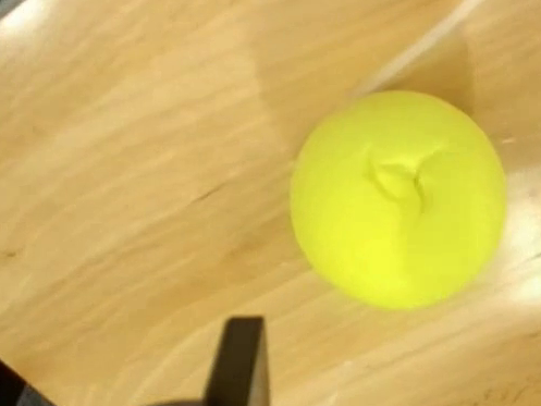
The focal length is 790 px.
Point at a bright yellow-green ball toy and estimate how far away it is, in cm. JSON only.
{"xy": [398, 185], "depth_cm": 19.6}
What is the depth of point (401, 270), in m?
0.203
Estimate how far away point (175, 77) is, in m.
0.235
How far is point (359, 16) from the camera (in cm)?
22.4
